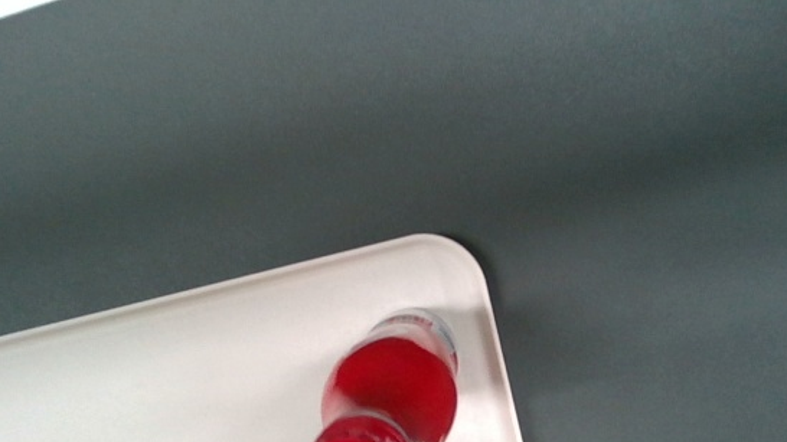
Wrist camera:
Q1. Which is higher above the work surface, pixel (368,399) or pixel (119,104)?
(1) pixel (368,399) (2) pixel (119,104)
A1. 1

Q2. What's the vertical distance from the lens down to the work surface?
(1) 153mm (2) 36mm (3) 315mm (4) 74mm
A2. 3

